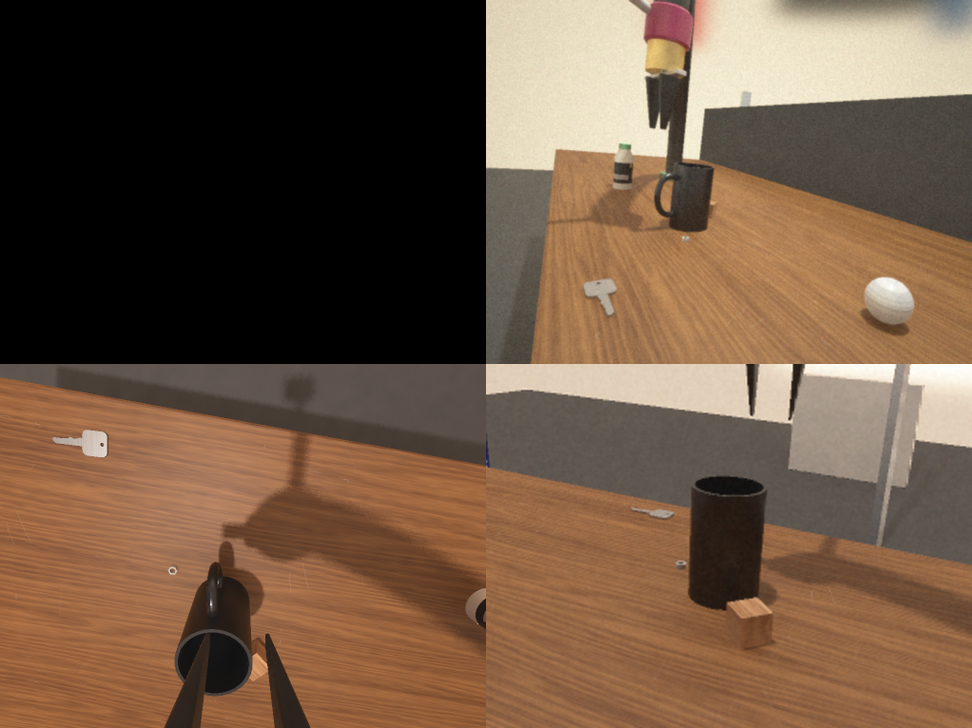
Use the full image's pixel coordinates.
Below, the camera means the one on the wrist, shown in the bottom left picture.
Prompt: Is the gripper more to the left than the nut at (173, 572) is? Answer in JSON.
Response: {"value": false}

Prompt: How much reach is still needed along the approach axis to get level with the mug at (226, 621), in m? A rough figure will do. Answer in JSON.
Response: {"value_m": 0.07}

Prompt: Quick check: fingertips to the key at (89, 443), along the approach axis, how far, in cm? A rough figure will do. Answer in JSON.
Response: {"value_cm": 16}

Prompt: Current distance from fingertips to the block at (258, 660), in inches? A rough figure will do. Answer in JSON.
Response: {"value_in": 7}

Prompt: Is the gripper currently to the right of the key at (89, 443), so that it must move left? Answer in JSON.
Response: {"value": true}

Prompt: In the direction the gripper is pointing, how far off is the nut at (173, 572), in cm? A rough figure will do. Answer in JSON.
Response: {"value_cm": 16}

